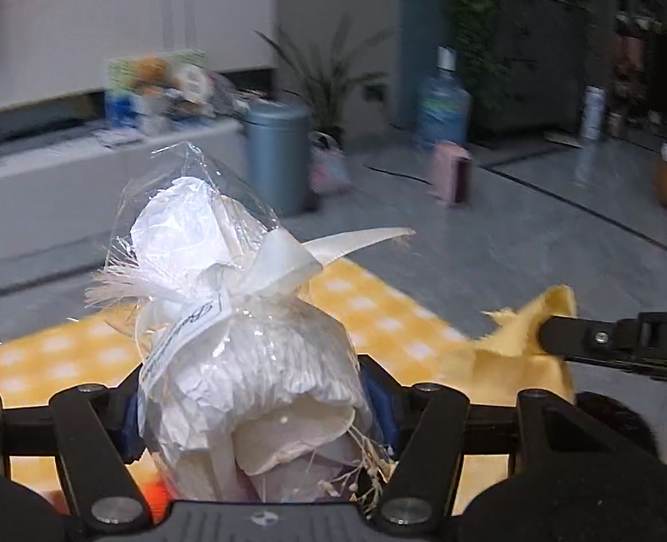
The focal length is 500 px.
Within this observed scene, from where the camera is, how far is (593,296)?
1.430 meters

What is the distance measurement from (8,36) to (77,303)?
100.2 cm

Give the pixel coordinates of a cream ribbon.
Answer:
[295,264]

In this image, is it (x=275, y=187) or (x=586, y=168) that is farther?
(x=586, y=168)

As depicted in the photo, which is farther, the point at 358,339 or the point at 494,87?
the point at 494,87

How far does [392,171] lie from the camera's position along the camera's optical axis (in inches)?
90.75

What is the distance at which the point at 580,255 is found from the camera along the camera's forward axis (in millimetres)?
1666

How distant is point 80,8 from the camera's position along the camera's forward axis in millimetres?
1431

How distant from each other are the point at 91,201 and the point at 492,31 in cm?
219.7

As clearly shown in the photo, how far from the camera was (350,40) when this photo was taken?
7.239 ft

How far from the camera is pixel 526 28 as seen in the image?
2.512m

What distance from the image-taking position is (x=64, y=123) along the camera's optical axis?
1.611m

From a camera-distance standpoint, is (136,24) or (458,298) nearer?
(458,298)

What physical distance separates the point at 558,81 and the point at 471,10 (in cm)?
94.6

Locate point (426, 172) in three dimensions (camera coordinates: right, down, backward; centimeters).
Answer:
(45.4, -46.4, -232.0)

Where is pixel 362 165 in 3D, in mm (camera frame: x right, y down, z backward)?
(147, -506, -2373)

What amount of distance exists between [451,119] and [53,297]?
209.3 centimetres

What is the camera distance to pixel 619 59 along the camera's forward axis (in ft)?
12.912
